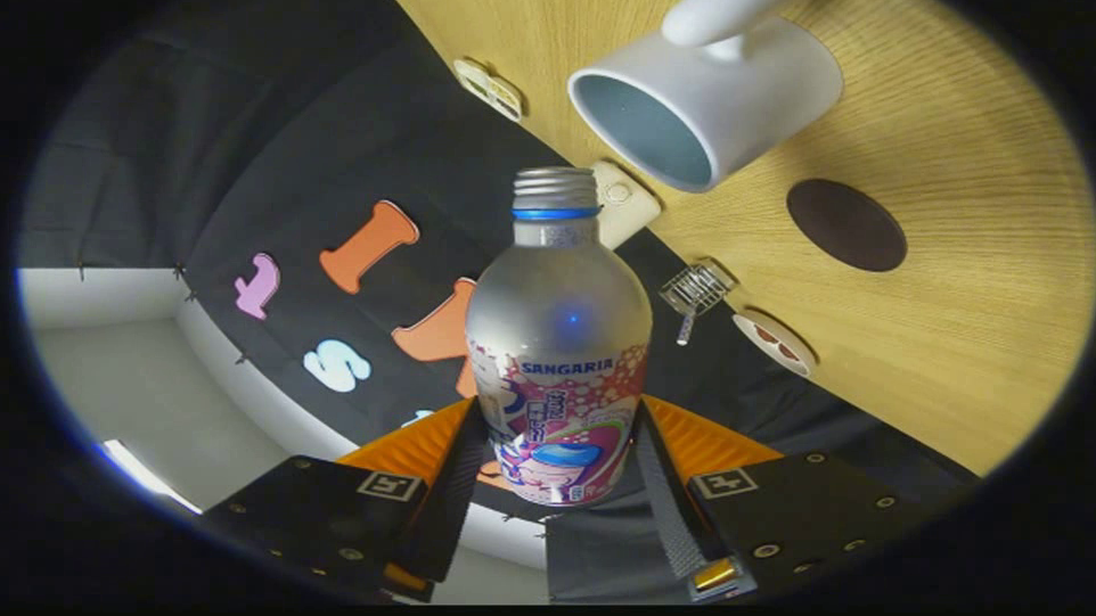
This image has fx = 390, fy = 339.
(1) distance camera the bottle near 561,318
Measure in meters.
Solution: 0.103 m.
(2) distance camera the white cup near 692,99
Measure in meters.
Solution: 0.089 m.
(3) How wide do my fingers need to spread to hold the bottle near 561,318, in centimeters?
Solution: 5.5 cm.
